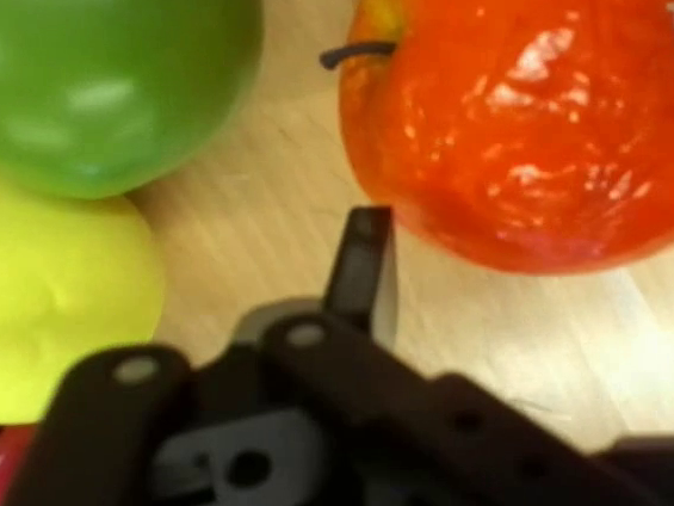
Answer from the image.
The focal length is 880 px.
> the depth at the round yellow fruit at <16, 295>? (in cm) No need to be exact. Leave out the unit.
21
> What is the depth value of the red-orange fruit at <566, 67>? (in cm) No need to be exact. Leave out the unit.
13
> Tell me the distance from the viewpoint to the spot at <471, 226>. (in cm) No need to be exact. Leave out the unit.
15
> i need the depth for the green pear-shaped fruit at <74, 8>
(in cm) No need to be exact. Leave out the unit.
16
